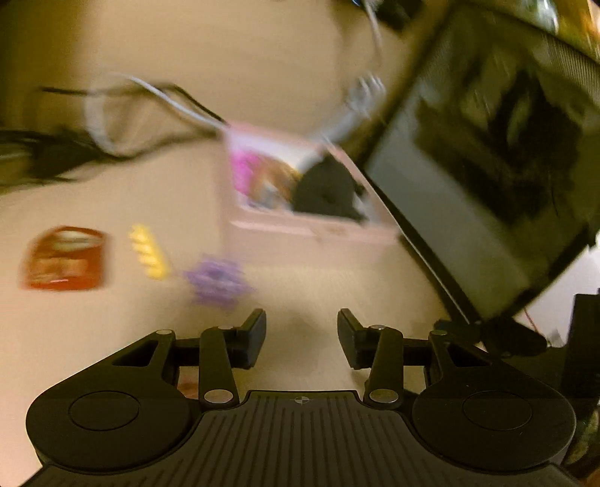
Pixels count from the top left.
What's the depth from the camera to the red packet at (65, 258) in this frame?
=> 17.8 centimeters
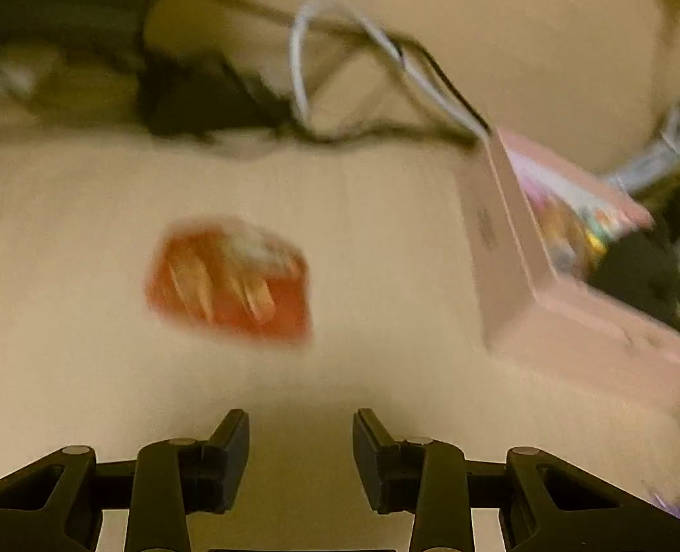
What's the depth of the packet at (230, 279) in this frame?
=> 23.5 centimeters
